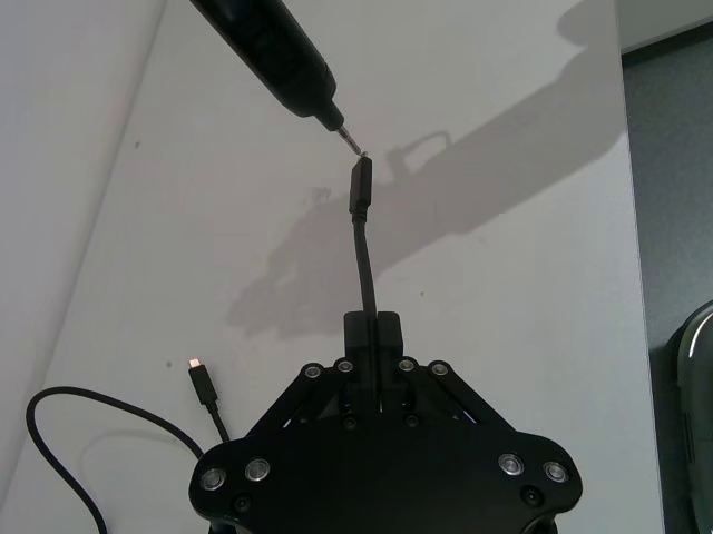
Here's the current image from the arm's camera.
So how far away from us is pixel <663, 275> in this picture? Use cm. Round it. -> 77 cm.
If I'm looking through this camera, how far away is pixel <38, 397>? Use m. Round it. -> 0.33 m.
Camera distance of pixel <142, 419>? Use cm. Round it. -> 29 cm.
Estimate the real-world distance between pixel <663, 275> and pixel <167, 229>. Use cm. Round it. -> 82 cm.
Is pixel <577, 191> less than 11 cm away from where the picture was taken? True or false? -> False.
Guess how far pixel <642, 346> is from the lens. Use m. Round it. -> 0.20 m.
